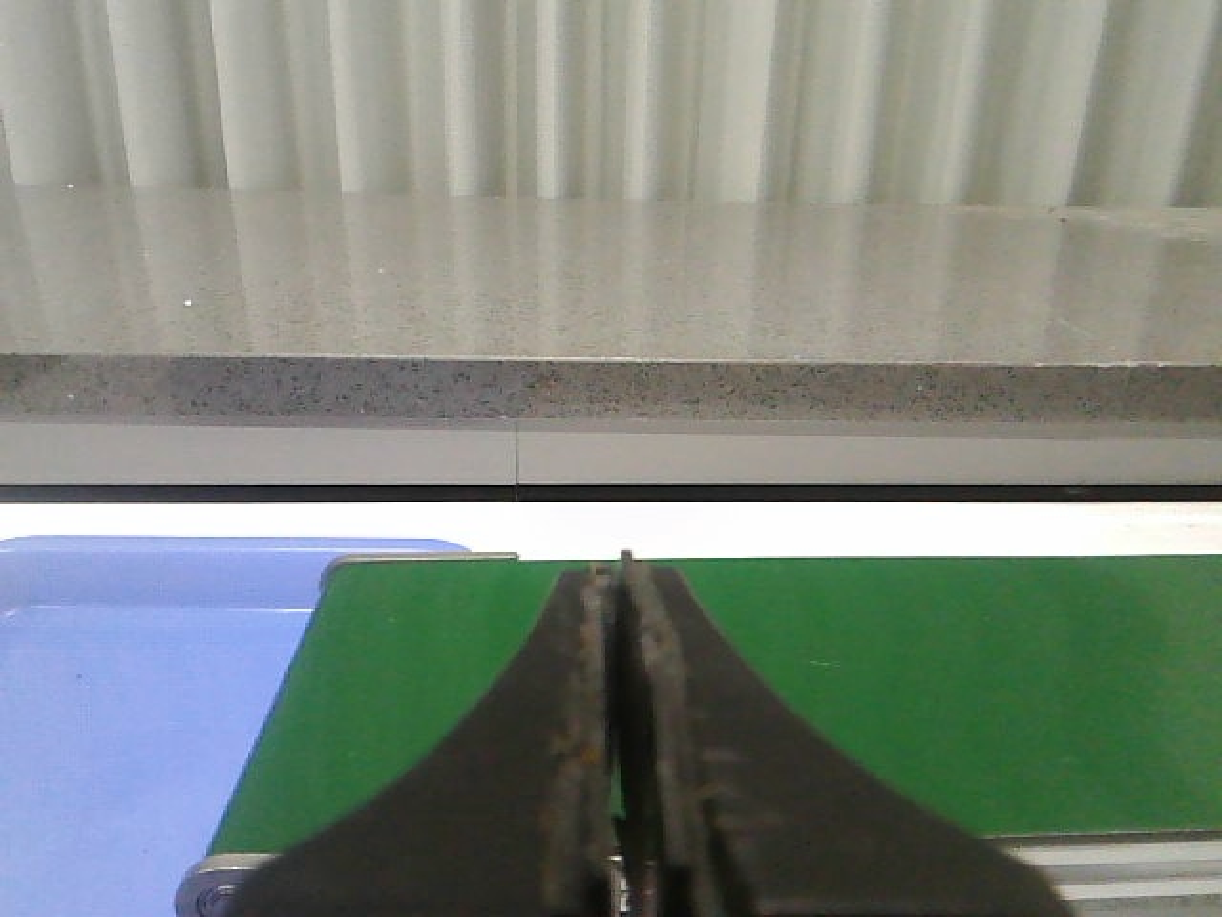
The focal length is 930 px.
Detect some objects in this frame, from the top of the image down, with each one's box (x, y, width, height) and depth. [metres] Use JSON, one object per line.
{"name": "blue plastic panel", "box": [0, 539, 462, 378], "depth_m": 0.423}
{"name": "green board", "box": [210, 556, 1012, 298], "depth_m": 0.318}

